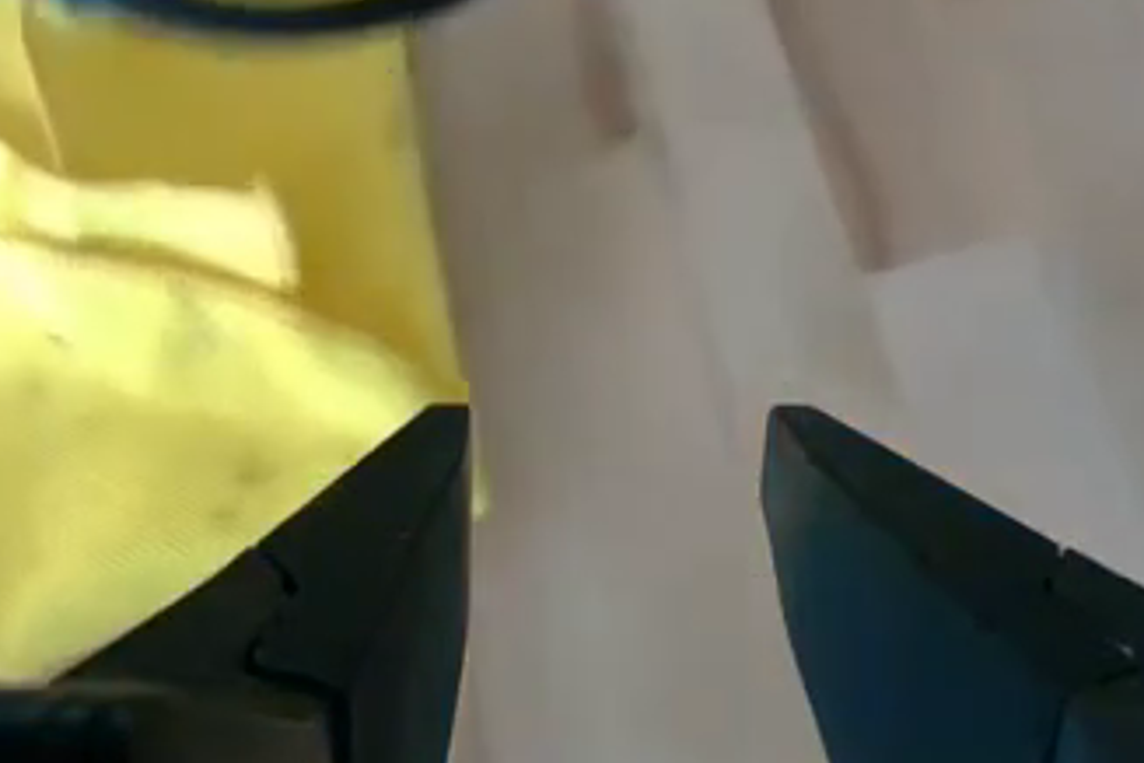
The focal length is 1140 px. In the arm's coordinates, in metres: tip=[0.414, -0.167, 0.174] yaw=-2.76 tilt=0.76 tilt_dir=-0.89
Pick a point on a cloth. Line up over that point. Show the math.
Cloth: pixel (239, 306)
Where the gripper would land: (781, 606)
Gap right in the picture ≈ -0.119 m
Gap up in the picture ≈ 0.067 m
Picture right, in the arm's axes = (cos(yaw), sin(yaw)) = (cos(-2.76), sin(-2.76)) = (-0.928, -0.372)
Picture up, in the arm's axes = (-sin(yaw), cos(yaw)) = (0.372, -0.928)
Move = gap right × picture right + gap up × picture up = -0.119 × (-0.928, -0.372) + 0.067 × (0.372, -0.928) = (0.135, -0.018) m
Goal = tip + move = (0.414, -0.167) + (0.135, -0.018) = (0.549, -0.185) m
Length of the move = √(0.135² + (-0.018)²) = 0.136 m
Lined up before the move (within 0.02 m)? 0.136 ≥ 0.02, so no
